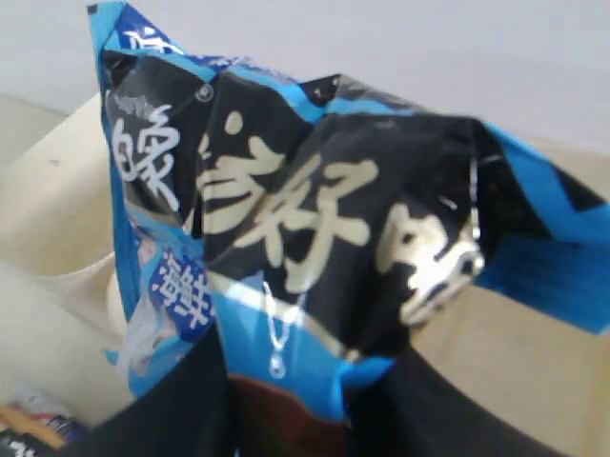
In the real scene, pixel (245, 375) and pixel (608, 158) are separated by 13 inches, point to point.
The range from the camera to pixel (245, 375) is 3 inches.
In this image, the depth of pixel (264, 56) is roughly 17 inches.
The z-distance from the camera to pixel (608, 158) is 12 inches.
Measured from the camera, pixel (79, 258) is 20 inches away.
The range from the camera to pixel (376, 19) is 13 inches.
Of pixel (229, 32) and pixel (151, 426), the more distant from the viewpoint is pixel (229, 32).
